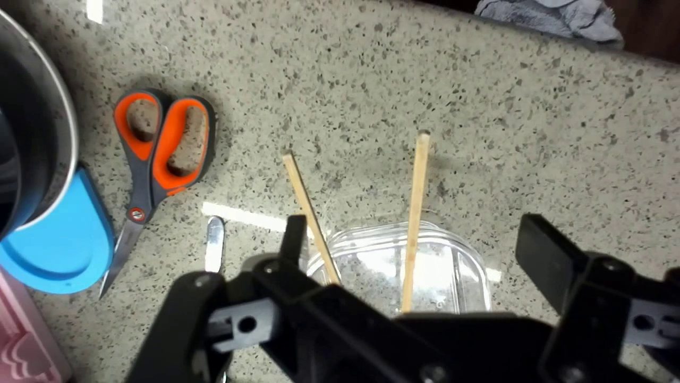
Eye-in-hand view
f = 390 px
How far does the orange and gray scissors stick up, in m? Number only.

0.017

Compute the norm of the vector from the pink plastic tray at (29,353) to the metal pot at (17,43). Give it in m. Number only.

0.261

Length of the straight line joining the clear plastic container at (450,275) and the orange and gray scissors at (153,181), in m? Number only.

0.246

